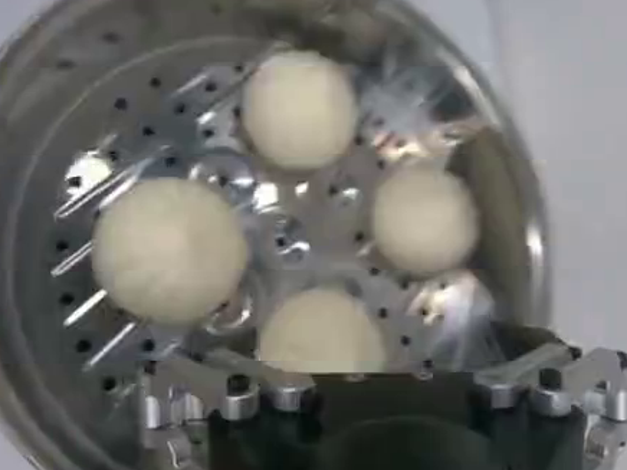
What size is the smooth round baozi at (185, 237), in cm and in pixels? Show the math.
Real span ≈ 7.0 cm
Endpoints: (113, 298), (227, 204)
Apparent span = √((227 - 113)² + (298 - 204)²) = 148 px
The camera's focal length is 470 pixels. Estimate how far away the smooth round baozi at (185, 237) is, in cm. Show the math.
Depth = focal length × real span / apparent span = 470 × 7.0 / 148 = 22.2 cm
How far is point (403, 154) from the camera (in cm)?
33.7
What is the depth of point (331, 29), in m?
0.308
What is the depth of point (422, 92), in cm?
32.4
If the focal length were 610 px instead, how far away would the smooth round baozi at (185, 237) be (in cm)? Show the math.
Depth = focal length × real span / apparent span = 610 × 7.0 / 148 = 28.9 cm
